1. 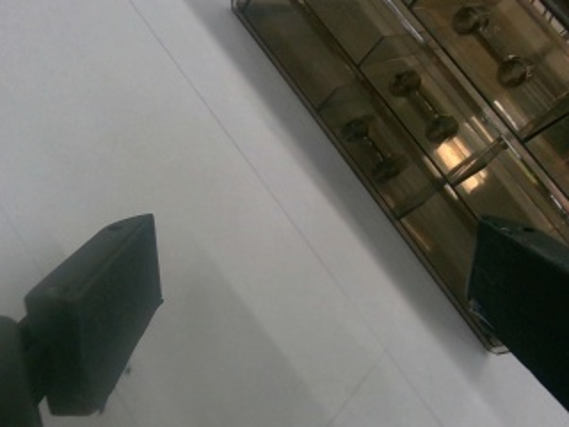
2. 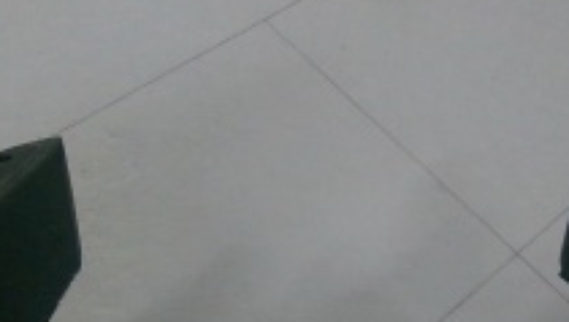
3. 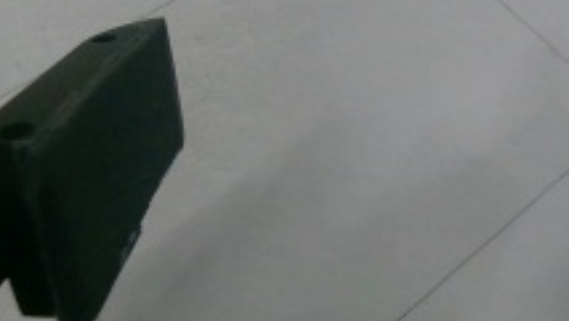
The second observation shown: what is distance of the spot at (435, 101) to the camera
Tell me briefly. Roughly 6.2 inches.
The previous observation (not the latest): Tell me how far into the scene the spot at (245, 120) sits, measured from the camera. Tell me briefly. Approximately 6.0 inches.
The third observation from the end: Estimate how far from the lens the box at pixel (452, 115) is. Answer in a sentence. The depth is 6.4 inches.
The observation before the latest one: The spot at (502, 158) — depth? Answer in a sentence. Its depth is about 5.8 inches.
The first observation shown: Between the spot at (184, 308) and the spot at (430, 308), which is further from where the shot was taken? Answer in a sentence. The spot at (430, 308), it's more distant.
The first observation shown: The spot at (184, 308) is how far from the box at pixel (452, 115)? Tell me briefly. Best guess: 5.2 inches.
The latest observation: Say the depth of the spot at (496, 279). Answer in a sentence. I'd estimate 4.4 inches.
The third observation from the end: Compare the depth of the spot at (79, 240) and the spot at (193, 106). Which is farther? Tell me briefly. the spot at (193, 106)
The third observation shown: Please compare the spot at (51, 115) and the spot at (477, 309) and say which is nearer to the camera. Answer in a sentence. The spot at (51, 115) is closer to the camera.
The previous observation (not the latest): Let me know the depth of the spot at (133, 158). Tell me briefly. Close to 5.7 inches.
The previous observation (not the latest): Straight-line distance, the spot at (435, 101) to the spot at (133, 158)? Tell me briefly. Just about 3.1 inches.
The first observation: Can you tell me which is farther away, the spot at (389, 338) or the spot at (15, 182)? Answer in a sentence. The spot at (389, 338) is more distant.
